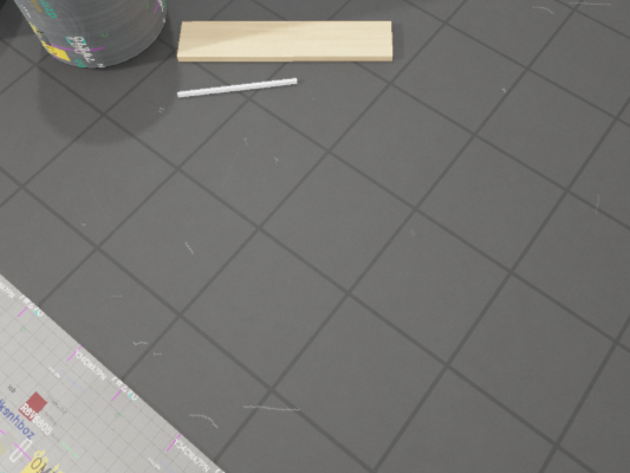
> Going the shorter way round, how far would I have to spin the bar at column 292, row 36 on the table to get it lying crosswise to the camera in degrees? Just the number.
1
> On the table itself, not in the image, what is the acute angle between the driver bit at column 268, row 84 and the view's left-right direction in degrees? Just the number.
7
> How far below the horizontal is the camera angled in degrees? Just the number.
66
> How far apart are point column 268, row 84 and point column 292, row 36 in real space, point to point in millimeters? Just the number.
36
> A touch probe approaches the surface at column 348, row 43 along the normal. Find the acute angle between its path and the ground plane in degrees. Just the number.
90
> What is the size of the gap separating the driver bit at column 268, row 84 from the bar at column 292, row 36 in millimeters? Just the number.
14
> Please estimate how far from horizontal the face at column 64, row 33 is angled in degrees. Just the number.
90
